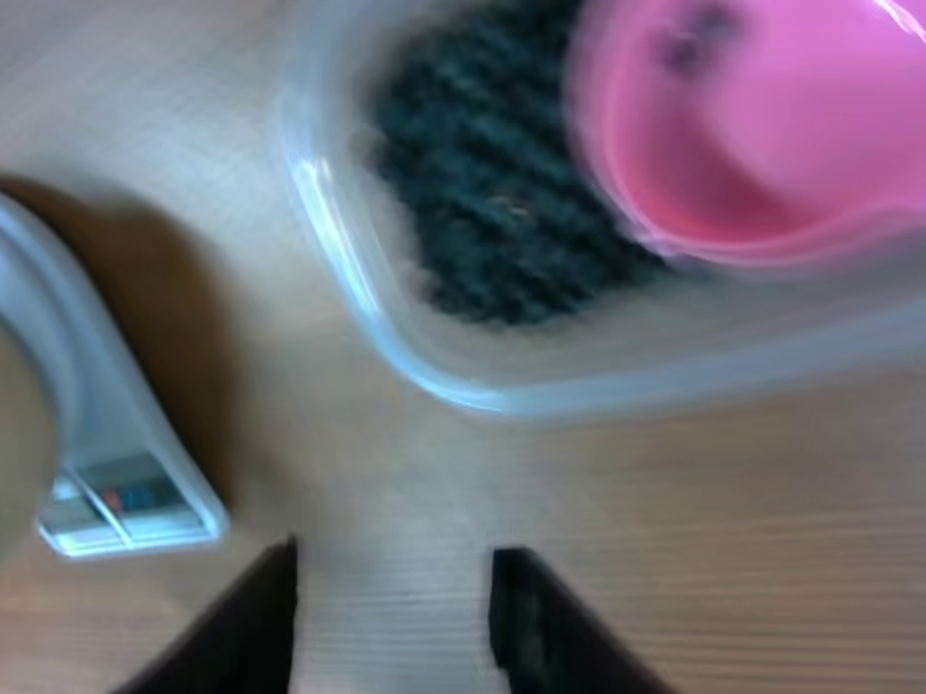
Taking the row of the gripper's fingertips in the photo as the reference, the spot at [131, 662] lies below it.
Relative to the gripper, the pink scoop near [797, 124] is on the right.
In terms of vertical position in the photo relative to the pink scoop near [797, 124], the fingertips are further down.
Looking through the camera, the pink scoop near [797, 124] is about 14.9 cm away.
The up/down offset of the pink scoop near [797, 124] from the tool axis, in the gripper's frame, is 5.8 cm up.
